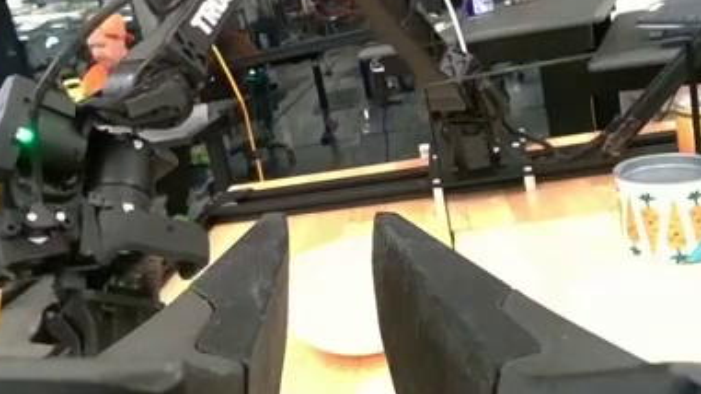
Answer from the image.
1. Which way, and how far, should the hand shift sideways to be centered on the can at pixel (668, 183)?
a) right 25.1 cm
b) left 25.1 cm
a
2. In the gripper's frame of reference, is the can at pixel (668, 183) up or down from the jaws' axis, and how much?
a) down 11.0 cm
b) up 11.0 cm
a
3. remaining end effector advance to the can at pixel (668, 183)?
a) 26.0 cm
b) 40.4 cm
a
